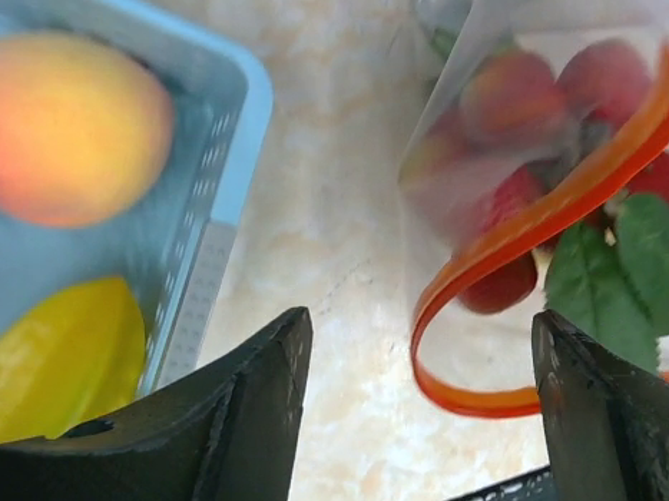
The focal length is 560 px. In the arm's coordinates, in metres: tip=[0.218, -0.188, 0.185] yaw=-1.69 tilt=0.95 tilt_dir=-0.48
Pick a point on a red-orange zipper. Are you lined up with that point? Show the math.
Red-orange zipper: at (570, 195)
Going straight down, the gripper lands at: (289, 286)
Error right in the image ≈ 0.021 m
Error up in the image ≈ 0.032 m
Image right, in the arm's axes = (cos(yaw), sin(yaw)) = (cos(-1.69), sin(-1.69)) = (-0.119, -0.993)
Image up, in the arm's axes = (-sin(yaw), cos(yaw)) = (0.993, -0.119)
Move = error right × image right + error up × image up = 0.021 × (-0.119, -0.993) + 0.032 × (0.993, -0.119) = (0.029, -0.025) m
Target = tip + move = (0.218, -0.188) + (0.029, -0.025) = (0.247, -0.213) m
Length of the move = √(0.029² + (-0.025)²) = 0.038 m
Lined up (within 0.02 m)? 0.038 ≥ 0.02, so no
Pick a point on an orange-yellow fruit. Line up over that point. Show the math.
Orange-yellow fruit: at (55, 122)
Going straight down, the gripper lands at: (289, 286)
Error right in the image ≈ -0.096 m
Error up in the image ≈ 0.065 m
Image right, in the arm's axes = (cos(yaw), sin(yaw)) = (cos(-1.69), sin(-1.69)) = (-0.119, -0.993)
Image up, in the arm's axes = (-sin(yaw), cos(yaw)) = (0.993, -0.119)
Move = error right × image right + error up × image up = -0.096 × (-0.119, -0.993) + 0.065 × (0.993, -0.119) = (0.076, 0.088) m
Target = tip + move = (0.218, -0.188) + (0.076, 0.088) = (0.294, -0.100) m
Length of the move = √(0.076² + 0.088²) = 0.116 m
Lined up to begin with (within 0.02 m)? 0.116 ≥ 0.02, so no
